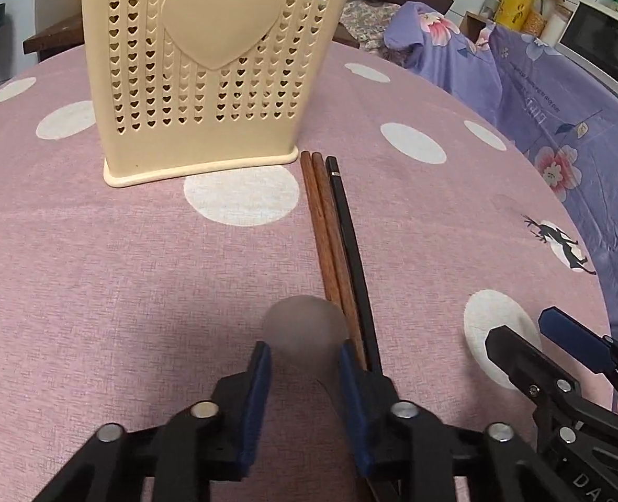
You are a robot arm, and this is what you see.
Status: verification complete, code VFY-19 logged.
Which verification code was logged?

The logged verification code was VFY-19.

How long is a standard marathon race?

A standard marathon is about 42.2 kilometers long.

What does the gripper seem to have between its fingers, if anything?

A spoon or similar rounded utensil

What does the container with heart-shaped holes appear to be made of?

It appears to be made of molded plastic.

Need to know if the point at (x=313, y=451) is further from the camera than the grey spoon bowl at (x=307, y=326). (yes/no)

no

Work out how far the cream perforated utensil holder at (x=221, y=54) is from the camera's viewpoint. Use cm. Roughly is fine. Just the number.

13

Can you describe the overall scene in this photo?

A black robotic gripper with blue-tinged fingers reaches over a table covered in a pink cloth with white dots. A cream perforated container stands at the back, with slim brown and black sticks and a rounded utensil in front of it. Purple floral fabric and some household items are visible in the background.

